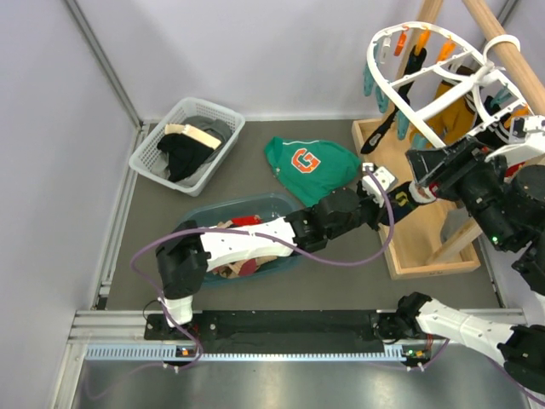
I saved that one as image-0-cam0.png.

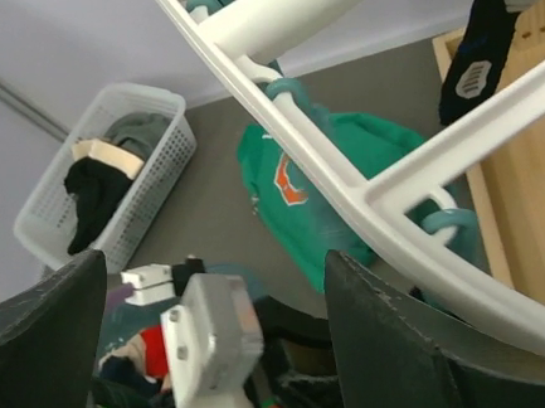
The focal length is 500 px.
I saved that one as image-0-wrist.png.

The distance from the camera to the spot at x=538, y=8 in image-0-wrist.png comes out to twenty-four inches.
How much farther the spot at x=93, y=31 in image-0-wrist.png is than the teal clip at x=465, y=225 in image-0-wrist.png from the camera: twenty-eight inches.
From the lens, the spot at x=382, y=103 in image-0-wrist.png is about twenty-nine inches away.
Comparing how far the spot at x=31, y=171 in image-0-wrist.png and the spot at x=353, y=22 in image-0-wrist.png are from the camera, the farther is the spot at x=31, y=171 in image-0-wrist.png.
